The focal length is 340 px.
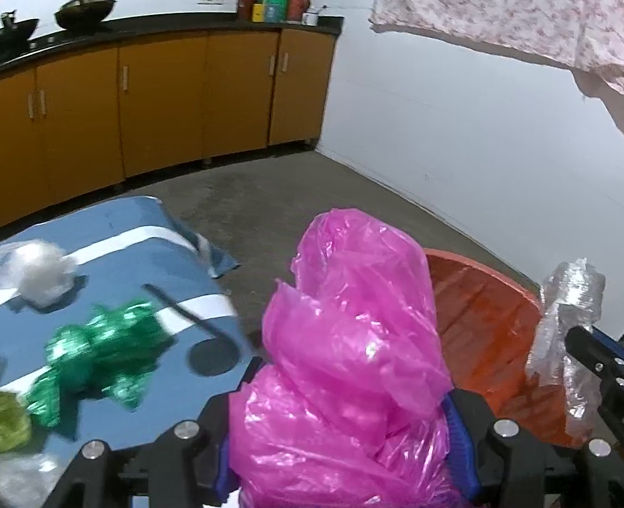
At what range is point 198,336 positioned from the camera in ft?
0.743

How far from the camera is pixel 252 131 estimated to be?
172.0 centimetres

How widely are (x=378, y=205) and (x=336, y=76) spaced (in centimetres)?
83.6

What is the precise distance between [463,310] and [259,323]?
64.2 cm

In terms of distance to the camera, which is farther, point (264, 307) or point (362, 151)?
point (362, 151)

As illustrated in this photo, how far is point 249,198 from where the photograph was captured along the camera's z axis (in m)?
1.488

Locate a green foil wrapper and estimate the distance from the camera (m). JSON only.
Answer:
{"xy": [98, 358], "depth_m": 0.171}

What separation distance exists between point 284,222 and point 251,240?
0.607ft

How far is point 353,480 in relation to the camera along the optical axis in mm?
60

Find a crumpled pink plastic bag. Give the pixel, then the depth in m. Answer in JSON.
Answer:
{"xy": [355, 363], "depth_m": 0.072}

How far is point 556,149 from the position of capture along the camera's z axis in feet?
3.180

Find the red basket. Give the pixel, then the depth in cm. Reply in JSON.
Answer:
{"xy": [492, 330], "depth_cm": 34.9}

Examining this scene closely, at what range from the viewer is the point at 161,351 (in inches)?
8.38

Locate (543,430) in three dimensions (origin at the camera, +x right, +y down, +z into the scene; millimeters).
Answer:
(213, 162, 227)

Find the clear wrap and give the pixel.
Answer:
(568,319)

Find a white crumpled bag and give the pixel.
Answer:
[32, 270]

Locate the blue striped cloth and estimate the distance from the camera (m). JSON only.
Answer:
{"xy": [142, 254], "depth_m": 0.298}

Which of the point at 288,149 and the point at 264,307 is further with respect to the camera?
the point at 288,149

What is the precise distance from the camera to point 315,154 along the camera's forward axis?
2027 millimetres

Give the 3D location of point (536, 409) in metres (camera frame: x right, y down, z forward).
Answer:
(0.227, 0.156, 0.260)

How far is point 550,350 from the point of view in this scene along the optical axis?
0.162 m

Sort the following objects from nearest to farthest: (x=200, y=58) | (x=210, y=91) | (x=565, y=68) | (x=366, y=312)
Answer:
(x=366, y=312) < (x=565, y=68) < (x=200, y=58) < (x=210, y=91)

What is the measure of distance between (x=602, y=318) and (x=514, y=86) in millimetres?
990
